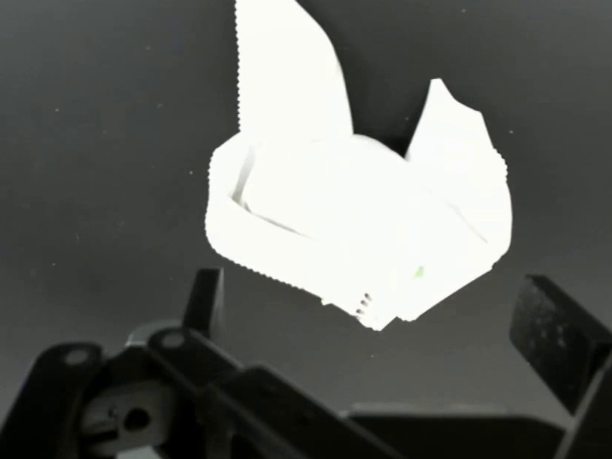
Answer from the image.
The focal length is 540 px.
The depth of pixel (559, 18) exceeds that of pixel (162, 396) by 13.4cm.
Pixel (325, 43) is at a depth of 25.9cm.
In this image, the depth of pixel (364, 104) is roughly 27.1cm.
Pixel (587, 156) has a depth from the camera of 27.0cm.
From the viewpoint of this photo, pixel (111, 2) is 26.4cm away.
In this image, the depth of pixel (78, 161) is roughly 30.6cm.
